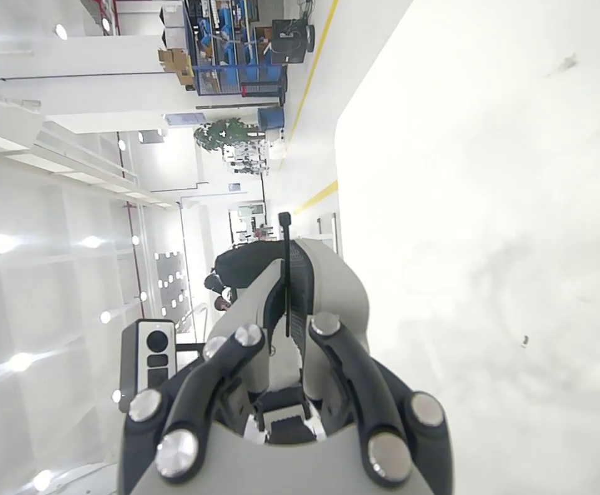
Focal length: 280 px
Q1. The surface at (231, 131) or the surface at (199, 13): which one is farther away from the camera?
A1. The surface at (231, 131)

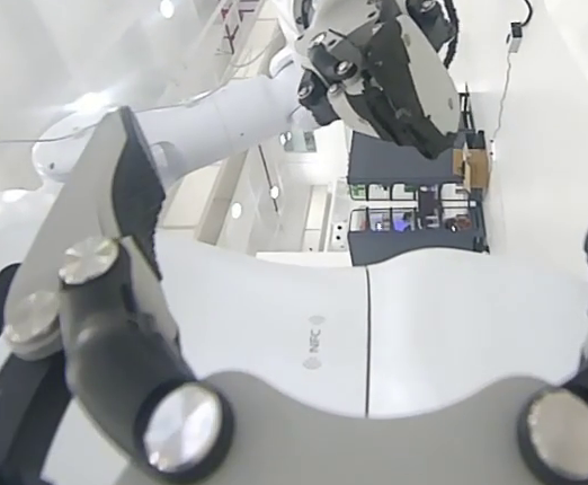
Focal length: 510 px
Q2. The surface at (208, 356) or the surface at (96, 215): which one is farther away from the camera?
A2. The surface at (208, 356)

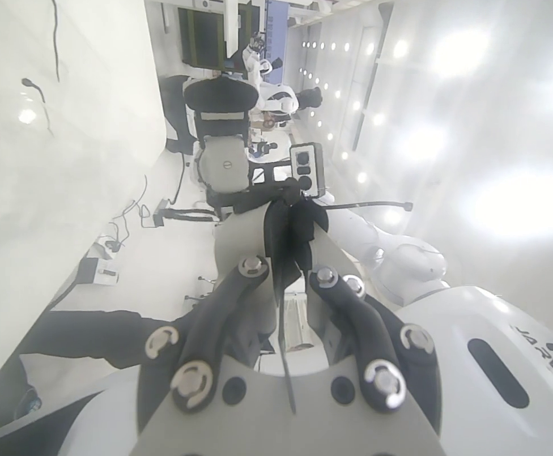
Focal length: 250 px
Q3. The surface at (190, 356) or the surface at (117, 299): which one is farther away from the camera?
A3. The surface at (117, 299)

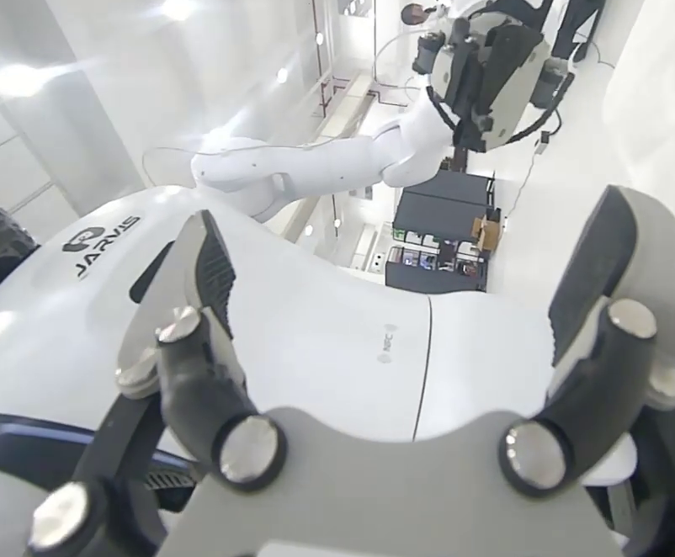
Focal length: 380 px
Q4. The surface at (597, 21) or the surface at (578, 283): which one is farther away from the camera?
A4. The surface at (597, 21)

